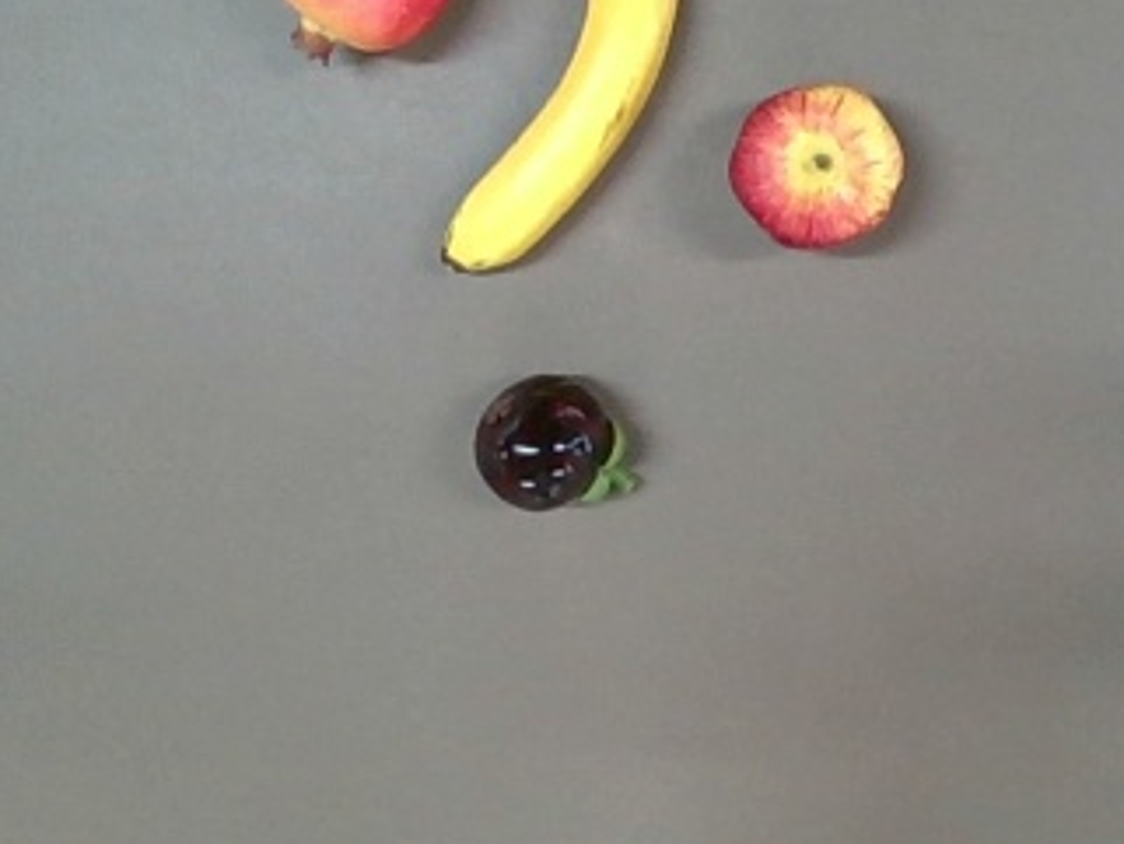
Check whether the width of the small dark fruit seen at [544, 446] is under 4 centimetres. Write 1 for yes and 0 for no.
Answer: 0
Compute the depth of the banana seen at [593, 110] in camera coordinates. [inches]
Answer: Roughly 22.9 inches from the viewpoint.
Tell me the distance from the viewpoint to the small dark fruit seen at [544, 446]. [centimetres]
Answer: It's about 59.6 centimetres away.
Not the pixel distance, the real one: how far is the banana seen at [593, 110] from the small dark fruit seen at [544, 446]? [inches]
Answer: About 5.8 inches apart.
